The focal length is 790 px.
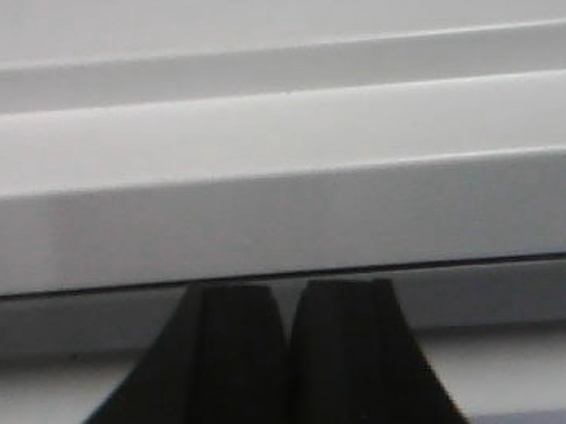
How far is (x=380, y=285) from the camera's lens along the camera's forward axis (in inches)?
5.26

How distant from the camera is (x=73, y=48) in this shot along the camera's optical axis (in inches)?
6.64

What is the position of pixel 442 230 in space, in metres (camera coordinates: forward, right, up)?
(0.144, 0.029, -0.003)

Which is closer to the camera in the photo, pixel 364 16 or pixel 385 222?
pixel 385 222

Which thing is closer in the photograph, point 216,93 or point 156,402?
point 156,402

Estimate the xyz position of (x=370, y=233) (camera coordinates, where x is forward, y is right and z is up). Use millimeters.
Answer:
(143, 16, -4)

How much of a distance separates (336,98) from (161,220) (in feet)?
0.131

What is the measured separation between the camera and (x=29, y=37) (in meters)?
0.173

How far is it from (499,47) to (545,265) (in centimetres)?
4.5

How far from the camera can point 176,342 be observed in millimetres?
97

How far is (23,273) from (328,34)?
7.8cm

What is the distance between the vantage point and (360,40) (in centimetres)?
16.4

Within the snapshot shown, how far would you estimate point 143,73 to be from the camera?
0.526ft

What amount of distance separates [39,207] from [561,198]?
91 mm

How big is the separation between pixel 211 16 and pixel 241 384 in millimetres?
108

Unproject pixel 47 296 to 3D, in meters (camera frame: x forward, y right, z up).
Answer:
(0.149, -0.044, -0.015)

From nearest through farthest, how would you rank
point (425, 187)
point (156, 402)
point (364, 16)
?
point (156, 402)
point (425, 187)
point (364, 16)

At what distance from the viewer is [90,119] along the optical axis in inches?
5.84

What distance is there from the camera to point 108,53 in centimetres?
16.6

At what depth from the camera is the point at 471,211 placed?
141mm

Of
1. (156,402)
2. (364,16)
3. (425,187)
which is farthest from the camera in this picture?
(364,16)

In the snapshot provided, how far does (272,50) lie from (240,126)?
2.7 cm

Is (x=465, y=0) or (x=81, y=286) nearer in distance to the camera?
(x=81, y=286)
